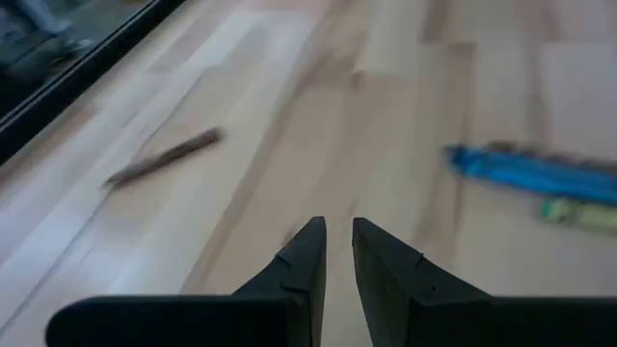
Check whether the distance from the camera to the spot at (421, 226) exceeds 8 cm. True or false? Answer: true
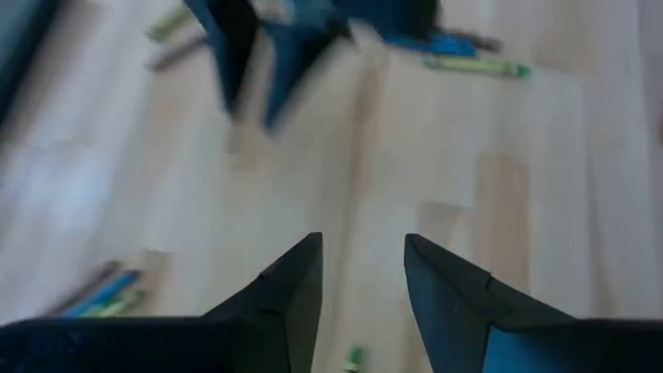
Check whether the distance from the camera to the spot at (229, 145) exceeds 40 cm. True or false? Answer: false
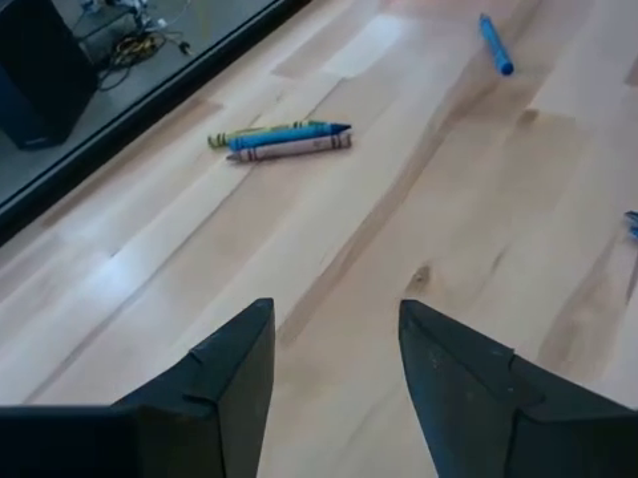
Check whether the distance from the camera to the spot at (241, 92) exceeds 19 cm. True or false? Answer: true
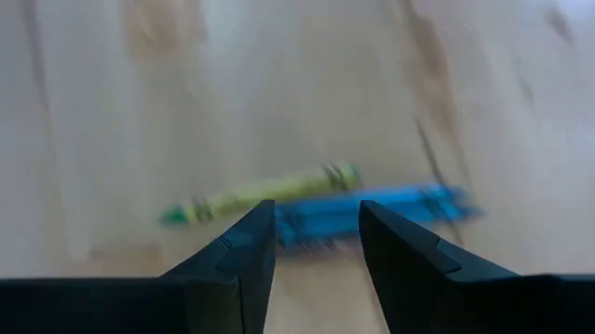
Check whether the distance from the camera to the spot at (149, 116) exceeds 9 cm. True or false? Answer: true
